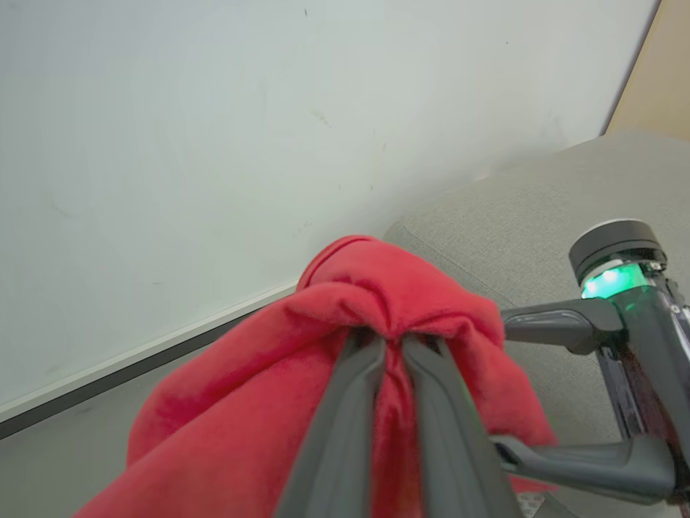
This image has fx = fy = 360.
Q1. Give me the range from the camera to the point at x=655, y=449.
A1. Around 11.3 centimeters.

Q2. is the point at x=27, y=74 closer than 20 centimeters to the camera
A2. No

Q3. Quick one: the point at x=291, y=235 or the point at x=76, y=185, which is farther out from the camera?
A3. the point at x=291, y=235

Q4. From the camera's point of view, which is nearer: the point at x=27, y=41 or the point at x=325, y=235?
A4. Should be the point at x=27, y=41.

